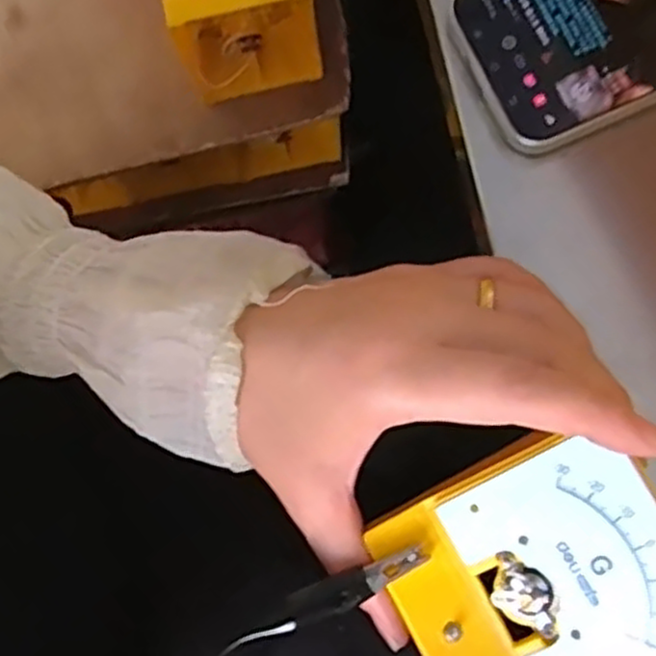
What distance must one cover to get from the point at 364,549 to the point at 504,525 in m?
0.05

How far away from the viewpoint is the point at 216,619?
451mm

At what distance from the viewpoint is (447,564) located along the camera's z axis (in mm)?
242

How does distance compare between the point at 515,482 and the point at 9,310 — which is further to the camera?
the point at 9,310

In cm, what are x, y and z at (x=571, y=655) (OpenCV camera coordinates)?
(7.5, 10.0, 22.9)

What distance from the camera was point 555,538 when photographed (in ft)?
0.75

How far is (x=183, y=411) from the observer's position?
274mm

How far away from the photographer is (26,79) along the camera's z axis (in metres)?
0.52

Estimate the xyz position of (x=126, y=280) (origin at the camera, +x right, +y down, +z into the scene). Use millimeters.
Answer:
(-70, -17, 271)

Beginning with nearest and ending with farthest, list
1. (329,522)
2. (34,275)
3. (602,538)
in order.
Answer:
(602,538) < (329,522) < (34,275)

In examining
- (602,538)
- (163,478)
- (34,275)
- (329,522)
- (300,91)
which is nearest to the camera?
(602,538)

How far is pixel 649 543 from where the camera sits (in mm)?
217

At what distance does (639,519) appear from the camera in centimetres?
21.8

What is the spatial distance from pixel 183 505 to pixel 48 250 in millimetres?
223

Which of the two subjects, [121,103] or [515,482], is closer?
[515,482]

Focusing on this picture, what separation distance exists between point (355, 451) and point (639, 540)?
0.09 meters

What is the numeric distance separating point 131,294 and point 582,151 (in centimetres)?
26.1

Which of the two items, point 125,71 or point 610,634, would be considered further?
point 125,71

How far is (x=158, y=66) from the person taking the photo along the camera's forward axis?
51.3 centimetres

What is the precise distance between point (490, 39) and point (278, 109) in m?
0.24

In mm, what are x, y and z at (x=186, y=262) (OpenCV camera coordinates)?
(-50, -23, 276)

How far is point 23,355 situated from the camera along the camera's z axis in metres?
0.29

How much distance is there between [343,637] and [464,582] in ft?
0.65
